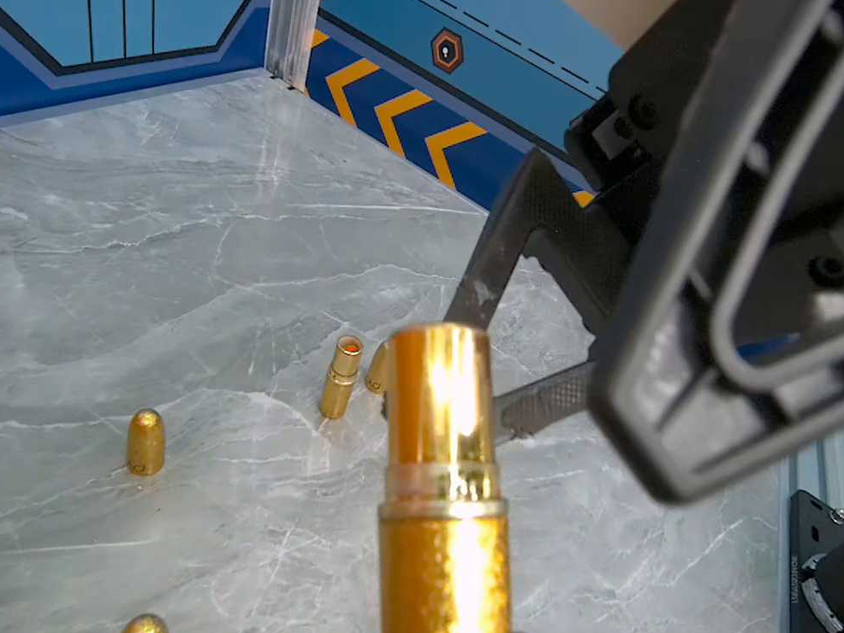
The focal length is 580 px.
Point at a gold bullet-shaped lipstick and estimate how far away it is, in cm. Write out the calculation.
Location: (443, 515)
Opposite edges: (380, 569), (508, 564)
Size in pixels = sqrt((508 - 380)^2 + (569 - 564)^2) = 128 px
Physical size: about 1.7 cm
Depth = focal length * physical size / size in pixels = 580 * 1.7 / 128 = 7.7 cm
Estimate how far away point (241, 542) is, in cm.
31.2
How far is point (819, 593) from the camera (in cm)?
41.1
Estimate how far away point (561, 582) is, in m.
0.363
